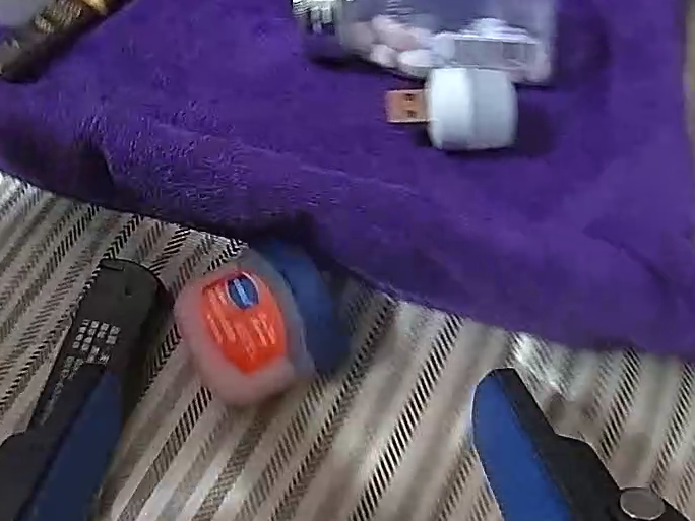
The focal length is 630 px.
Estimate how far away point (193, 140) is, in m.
0.146
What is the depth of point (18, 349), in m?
0.161
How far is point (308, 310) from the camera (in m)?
0.140
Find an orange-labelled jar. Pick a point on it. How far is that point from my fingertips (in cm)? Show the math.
Where the fingertips would meet: pixel (302, 386), depth ≈ 12.9 cm
Orange-labelled jar: pixel (249, 327), depth ≈ 13.9 cm
Forward = object depth − fingertip depth = 13.9 − 12.9 = 1.0 cm
Right of the fingertips ≈ -1.2 cm
Down from the fingertips ≈ -1.1 cm
Total distance = √(forward² + right² + down²) = √(1.0² + (-1.2)² + (-1.1)²) = 1.9 cm
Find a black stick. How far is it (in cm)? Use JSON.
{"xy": [97, 337], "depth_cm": 15.0}
